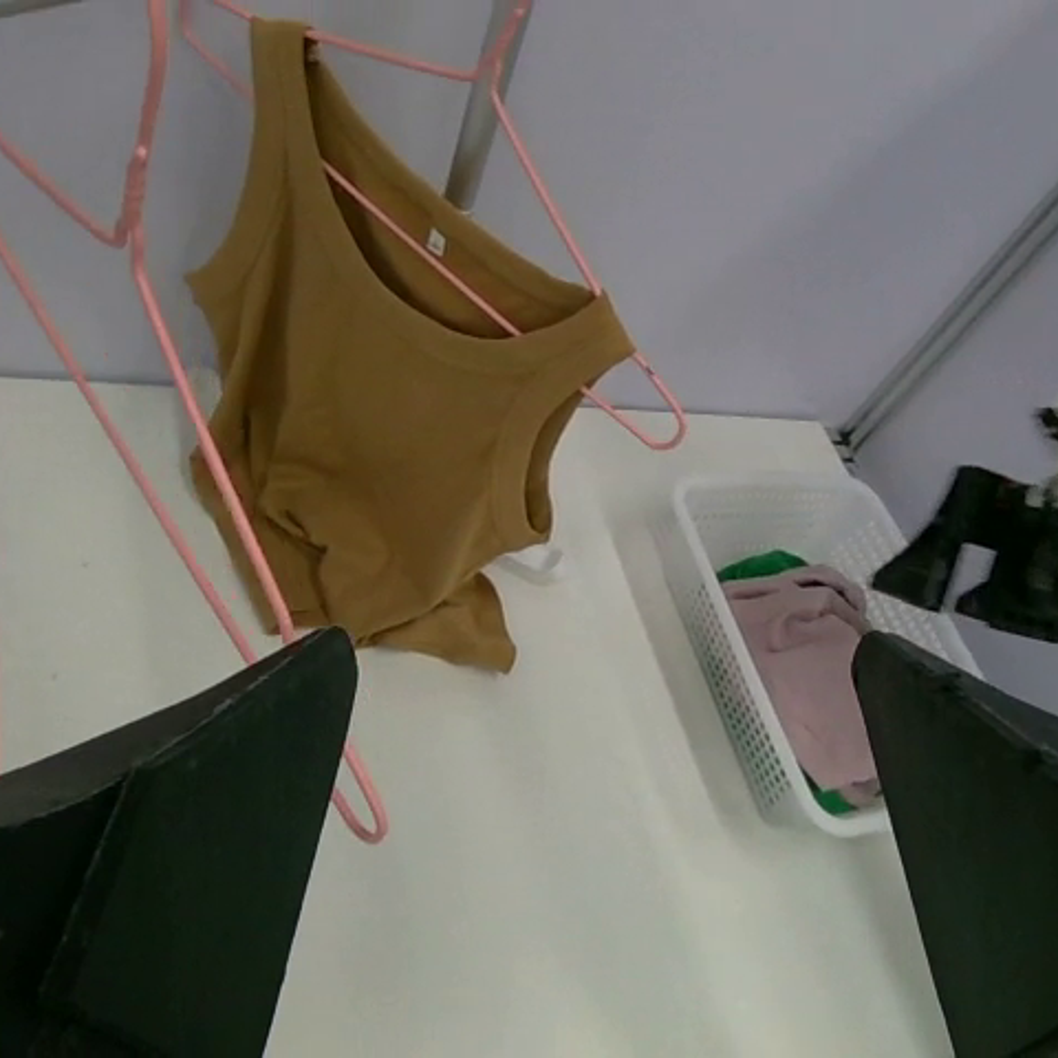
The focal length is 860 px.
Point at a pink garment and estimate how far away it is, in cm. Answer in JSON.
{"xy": [803, 622], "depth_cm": 72.2}
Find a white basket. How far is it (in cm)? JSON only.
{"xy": [827, 519], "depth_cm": 92.8}
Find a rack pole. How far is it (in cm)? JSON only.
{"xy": [479, 120], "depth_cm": 48.7}
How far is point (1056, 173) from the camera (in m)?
0.886
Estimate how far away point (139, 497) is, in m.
0.682
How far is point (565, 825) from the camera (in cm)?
66.8
